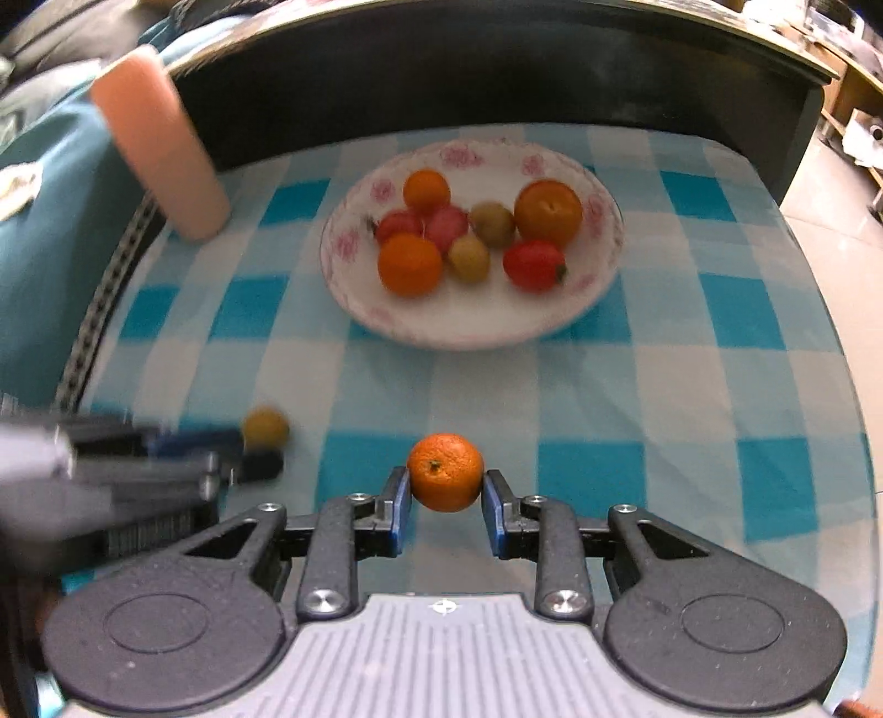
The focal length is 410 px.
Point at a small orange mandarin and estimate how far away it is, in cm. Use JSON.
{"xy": [446, 467], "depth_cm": 13.6}
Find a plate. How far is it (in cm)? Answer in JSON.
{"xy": [458, 317], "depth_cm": 22.9}
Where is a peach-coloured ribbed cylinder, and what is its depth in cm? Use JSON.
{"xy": [191, 193], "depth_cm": 26.5}
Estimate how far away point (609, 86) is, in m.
0.256
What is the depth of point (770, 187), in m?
0.293
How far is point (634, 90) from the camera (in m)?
0.252
